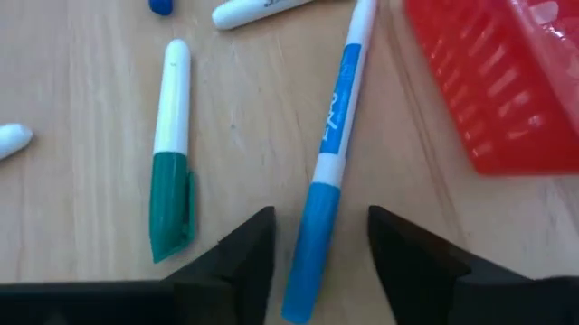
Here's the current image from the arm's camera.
Q1. Holding the camera still, in which sideways direction must the green-capped marker at [170, 199] be moved to be centred in the image?
A1. right

Q2. Approaching the blue-capped marker at [327, 162]: gripper up or down in frame?
A2. up

Q3. Where is the green-capped marker at [170, 199] relative to the blue-capped marker at [327, 162] in the image, left or right?
A3. left

